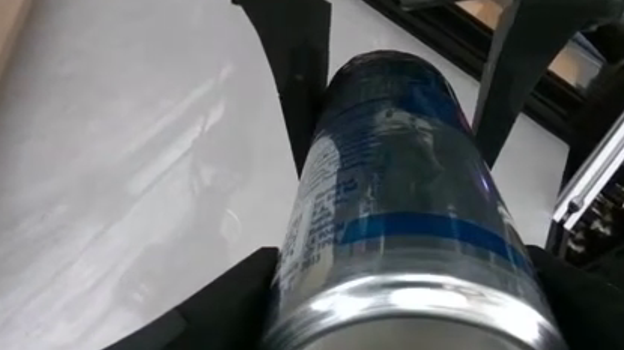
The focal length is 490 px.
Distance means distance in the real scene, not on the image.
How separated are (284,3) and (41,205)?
0.190 meters

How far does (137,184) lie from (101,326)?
0.084 m

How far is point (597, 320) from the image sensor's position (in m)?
0.067

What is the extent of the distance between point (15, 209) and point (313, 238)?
0.228 metres

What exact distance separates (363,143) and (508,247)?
0.039 meters

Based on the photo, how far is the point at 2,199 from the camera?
0.257 metres

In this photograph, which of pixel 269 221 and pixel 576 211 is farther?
pixel 576 211

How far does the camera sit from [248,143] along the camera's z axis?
13.12 inches

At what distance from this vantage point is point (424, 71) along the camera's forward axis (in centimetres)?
14.5

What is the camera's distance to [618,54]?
583mm

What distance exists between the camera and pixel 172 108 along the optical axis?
0.328m

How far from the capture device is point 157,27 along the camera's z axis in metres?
0.366

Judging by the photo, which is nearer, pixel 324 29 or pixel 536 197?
pixel 324 29

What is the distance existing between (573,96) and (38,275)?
0.481 m

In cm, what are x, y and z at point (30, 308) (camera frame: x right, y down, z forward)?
(-13.1, 6.3, 23.2)

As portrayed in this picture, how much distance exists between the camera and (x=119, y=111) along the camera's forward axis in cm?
31.3

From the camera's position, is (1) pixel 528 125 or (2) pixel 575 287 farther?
(1) pixel 528 125

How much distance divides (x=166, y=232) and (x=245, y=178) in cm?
6.4

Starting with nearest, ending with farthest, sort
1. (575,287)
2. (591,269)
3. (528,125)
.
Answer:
(575,287) → (528,125) → (591,269)

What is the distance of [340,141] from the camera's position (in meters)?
0.113

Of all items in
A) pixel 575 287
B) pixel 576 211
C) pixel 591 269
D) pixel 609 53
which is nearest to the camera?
pixel 575 287

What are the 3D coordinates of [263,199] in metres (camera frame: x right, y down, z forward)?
(-0.030, 0.015, 0.313)

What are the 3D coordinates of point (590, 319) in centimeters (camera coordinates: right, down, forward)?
(4.1, 2.1, 6.8)
